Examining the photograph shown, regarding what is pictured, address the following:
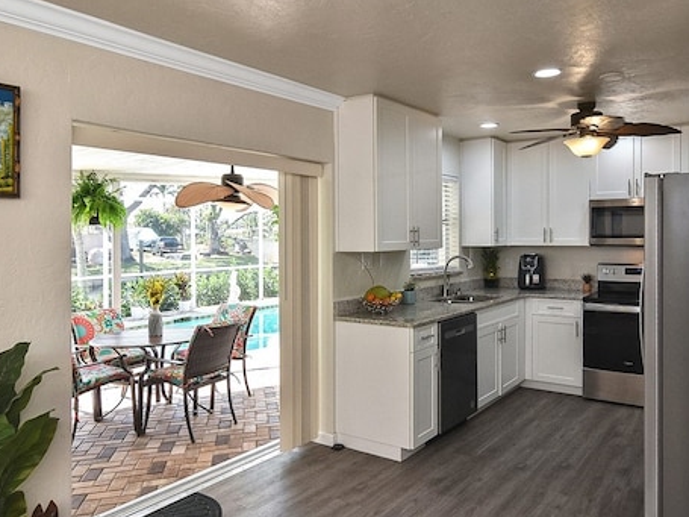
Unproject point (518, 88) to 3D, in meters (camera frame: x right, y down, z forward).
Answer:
(1.16, -1.12, 3.88)

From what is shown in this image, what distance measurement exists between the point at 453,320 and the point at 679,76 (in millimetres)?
2170

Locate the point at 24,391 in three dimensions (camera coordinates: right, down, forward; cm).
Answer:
(-121, 51, 235)

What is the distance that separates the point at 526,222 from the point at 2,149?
4743mm

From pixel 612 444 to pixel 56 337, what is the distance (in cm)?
363

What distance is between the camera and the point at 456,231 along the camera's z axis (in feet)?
19.6

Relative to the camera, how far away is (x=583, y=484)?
3447mm

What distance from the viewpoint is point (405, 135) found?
4.46 meters

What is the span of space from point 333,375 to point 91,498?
169 centimetres

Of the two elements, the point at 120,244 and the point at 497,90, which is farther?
the point at 120,244

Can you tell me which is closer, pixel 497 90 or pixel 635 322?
pixel 497 90

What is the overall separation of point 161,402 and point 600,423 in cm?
394

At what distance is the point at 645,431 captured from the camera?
2.77 m

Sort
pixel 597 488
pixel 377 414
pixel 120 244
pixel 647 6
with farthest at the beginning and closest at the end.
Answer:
pixel 120 244 → pixel 377 414 → pixel 597 488 → pixel 647 6

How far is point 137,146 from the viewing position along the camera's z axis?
3.07 m

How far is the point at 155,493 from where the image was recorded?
11.5ft

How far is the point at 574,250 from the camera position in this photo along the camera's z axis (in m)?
5.97

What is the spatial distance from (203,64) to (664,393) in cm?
288

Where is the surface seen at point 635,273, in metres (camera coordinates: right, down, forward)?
(2.74, 0.14, 5.36)

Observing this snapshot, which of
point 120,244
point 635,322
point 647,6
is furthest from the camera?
point 120,244

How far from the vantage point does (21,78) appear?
2.60m

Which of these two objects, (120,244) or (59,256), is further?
(120,244)

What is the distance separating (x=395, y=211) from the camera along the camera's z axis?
4.38 m
